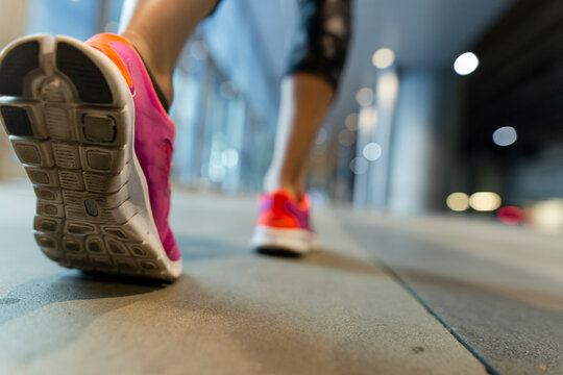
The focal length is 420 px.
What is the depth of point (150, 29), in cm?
34.3
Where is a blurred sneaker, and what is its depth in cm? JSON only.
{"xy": [284, 225], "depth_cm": 56.6}
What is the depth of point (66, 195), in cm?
30.3
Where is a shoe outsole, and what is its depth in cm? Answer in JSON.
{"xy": [283, 241], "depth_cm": 55.2}
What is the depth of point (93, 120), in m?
0.28
